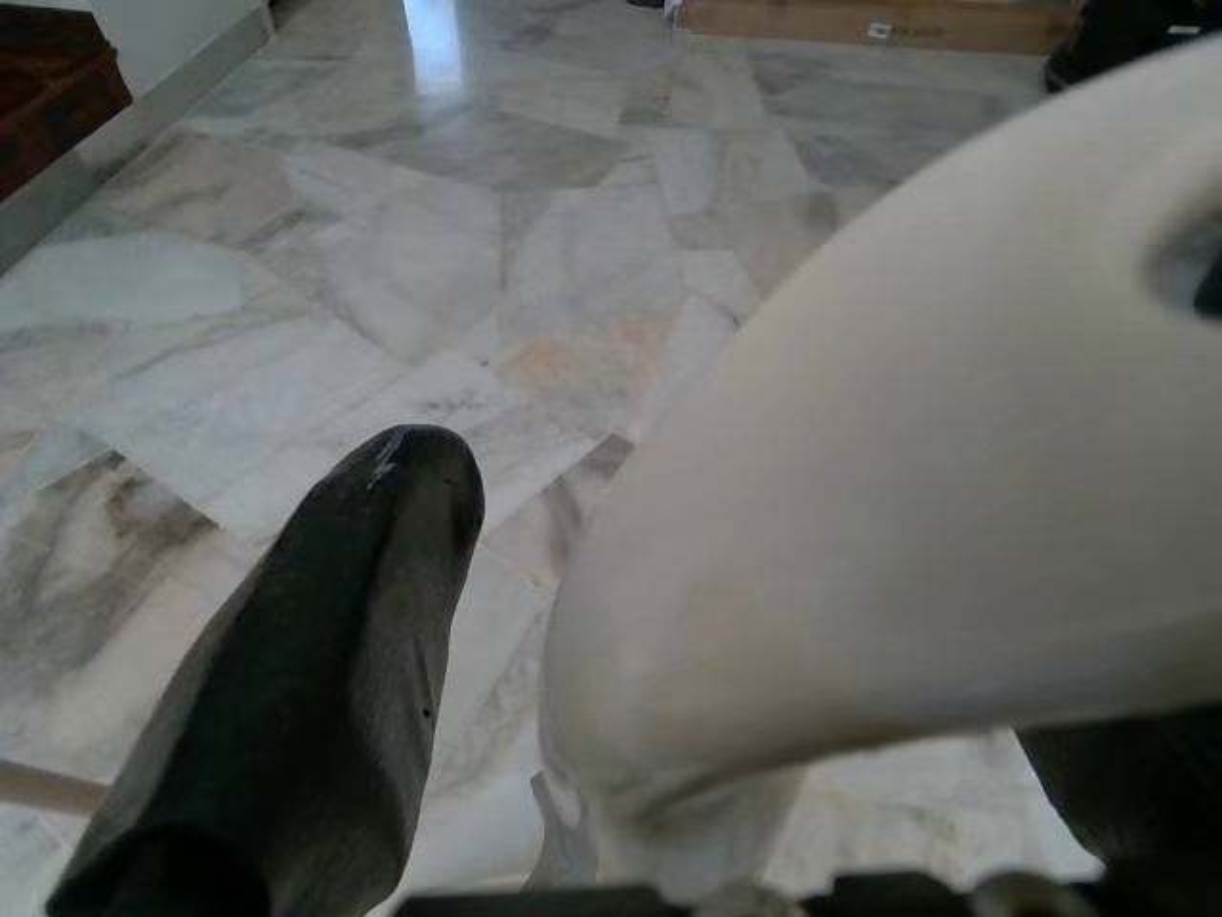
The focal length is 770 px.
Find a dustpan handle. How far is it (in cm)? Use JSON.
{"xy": [917, 497], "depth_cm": 5.1}
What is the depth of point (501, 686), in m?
0.796
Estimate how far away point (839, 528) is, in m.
0.054
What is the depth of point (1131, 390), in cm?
4.7
